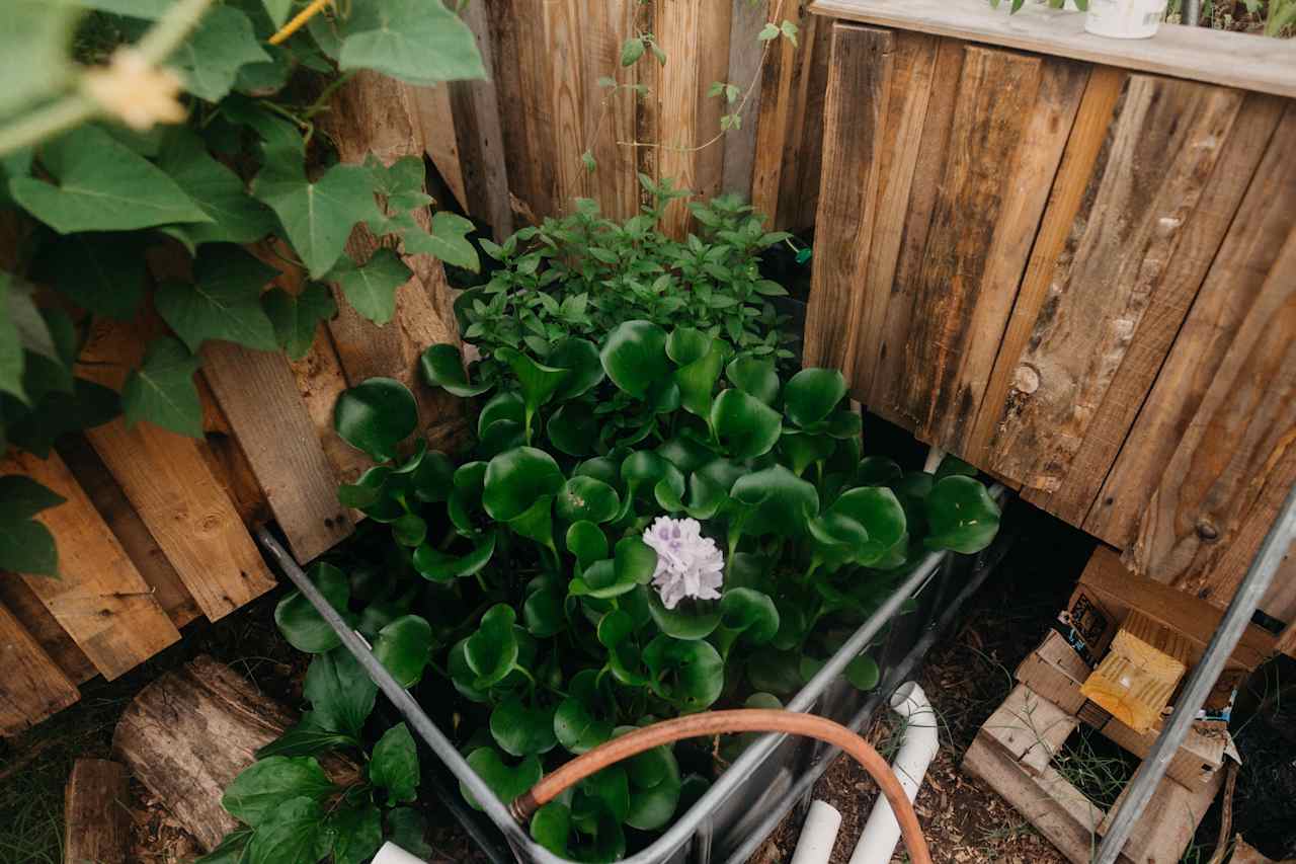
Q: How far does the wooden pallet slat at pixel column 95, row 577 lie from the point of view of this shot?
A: Approximately 4.3 feet
